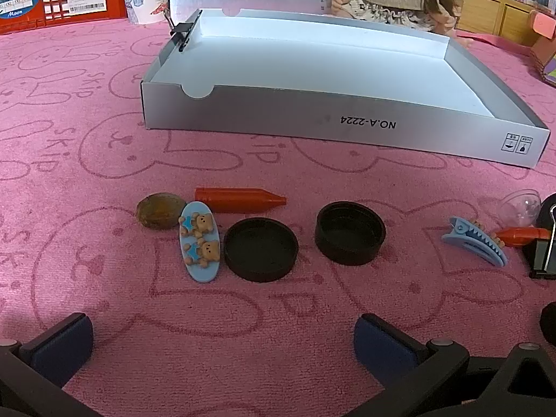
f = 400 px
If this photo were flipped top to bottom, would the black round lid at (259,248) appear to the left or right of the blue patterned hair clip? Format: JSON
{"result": "left"}

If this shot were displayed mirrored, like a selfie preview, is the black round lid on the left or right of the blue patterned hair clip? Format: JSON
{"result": "right"}

